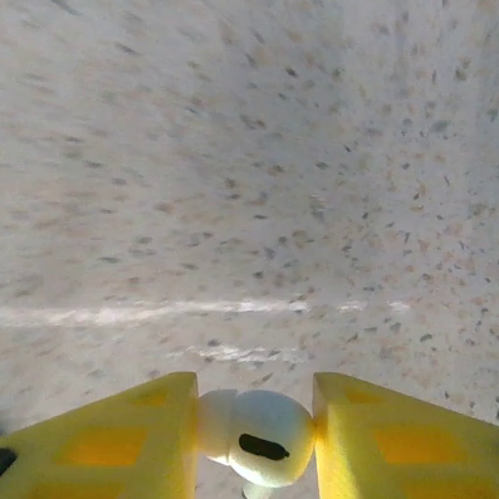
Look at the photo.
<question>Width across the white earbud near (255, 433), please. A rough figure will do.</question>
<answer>2 centimetres</answer>
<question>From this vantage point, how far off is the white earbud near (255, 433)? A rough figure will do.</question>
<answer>9 centimetres</answer>
